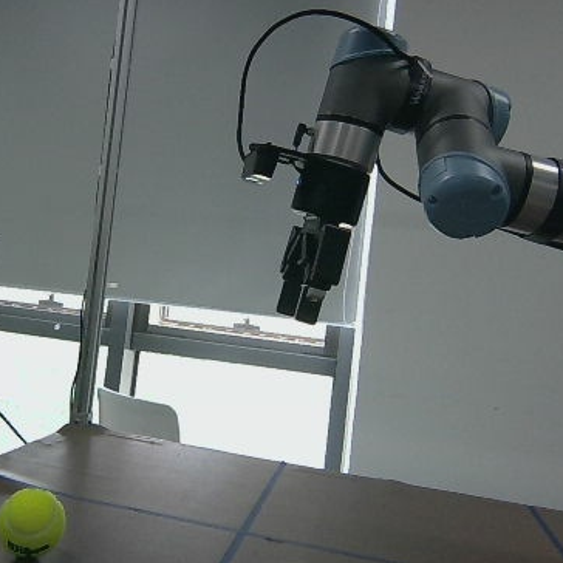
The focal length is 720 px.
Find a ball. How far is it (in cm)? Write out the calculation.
Pixel: (30, 515)
Endpoints: (16, 492), (45, 552)
Span in the image = sqrt((45 - 16)**2 + (552 - 492)**2) = 67 px
Real span ~ 6.5 cm
Depth = focal length * real span / span in the image = 720 * 6.5 / 67 = 69.9 cm
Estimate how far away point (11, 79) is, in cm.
279.5
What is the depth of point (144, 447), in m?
1.22
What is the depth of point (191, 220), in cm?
258.1
